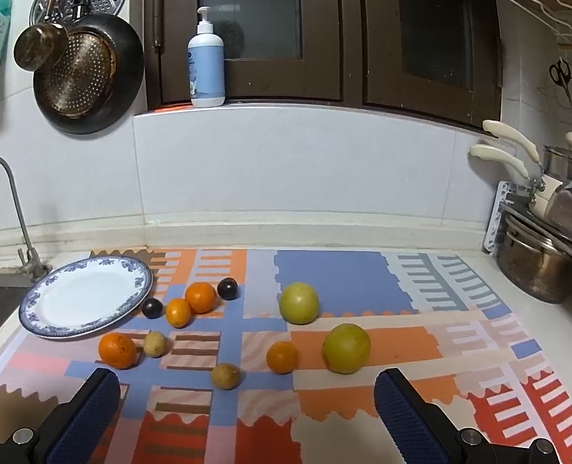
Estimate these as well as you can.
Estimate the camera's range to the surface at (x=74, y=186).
About 48.8 centimeters from the camera.
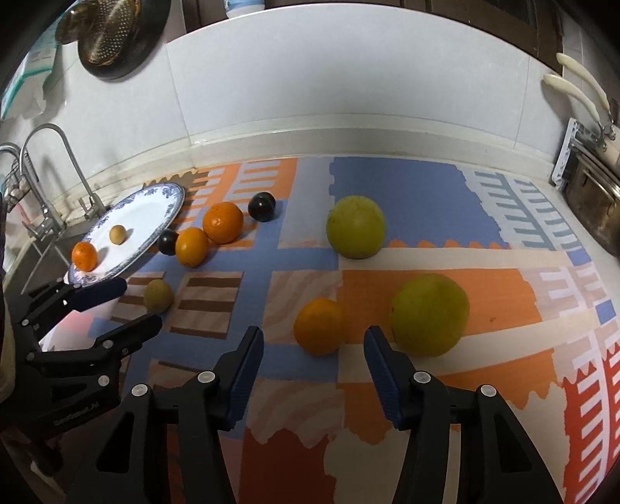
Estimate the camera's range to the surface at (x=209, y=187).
About 30.1 centimeters from the camera.
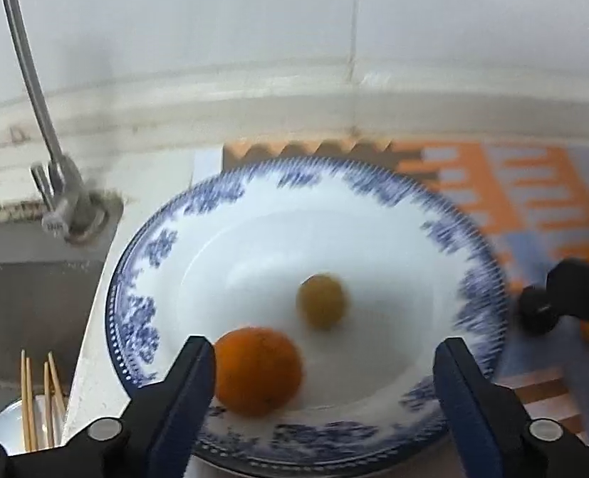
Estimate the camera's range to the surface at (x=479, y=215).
About 28.2 centimeters from the camera.
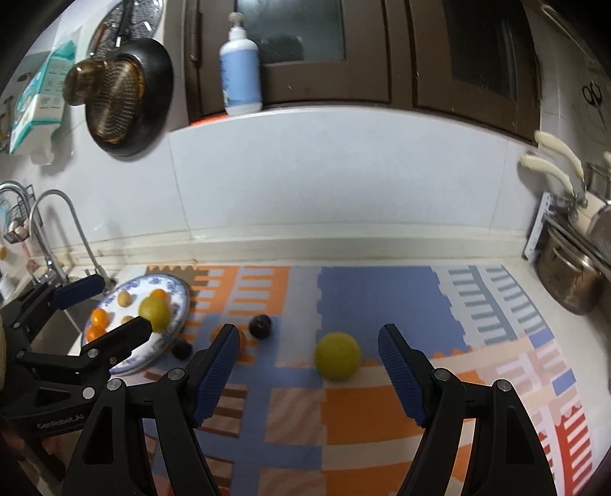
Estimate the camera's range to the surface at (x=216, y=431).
About 17.1 centimeters from the camera.
